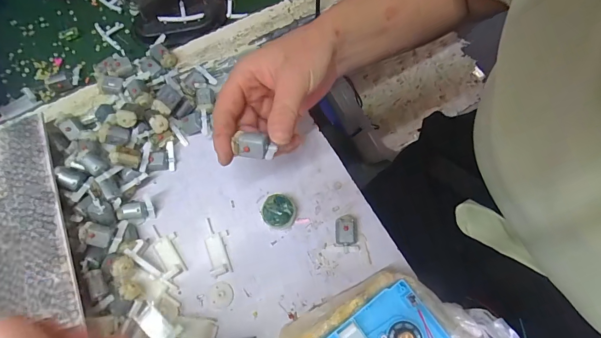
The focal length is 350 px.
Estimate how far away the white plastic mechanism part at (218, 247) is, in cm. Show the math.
Opposite edges: (205, 218), (223, 274)
True span ≈ 5.8 cm
Apparent span = √((223 − 205)² + (274 − 218)²) = 59 px
Distance = focal length × true span ÷ apparent span = 350 × 5.8 ÷ 59 = 34.4 cm
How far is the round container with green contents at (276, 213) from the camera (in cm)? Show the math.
Opposite edges: (260, 211), (296, 211)
True span ≈ 3.6 cm
Apparent span = 296 − 260 = 36 px
Distance = focal length × true span ÷ apparent span = 350 × 3.6 ÷ 36 = 35.0 cm
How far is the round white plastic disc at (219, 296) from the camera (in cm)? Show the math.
Opposite edges: (221, 281), (221, 309)
True span ≈ 2.6 cm
Apparent span = 309 − 281 = 28 px
Distance = focal length × true span ÷ apparent span = 350 × 2.6 ÷ 28 = 32.5 cm
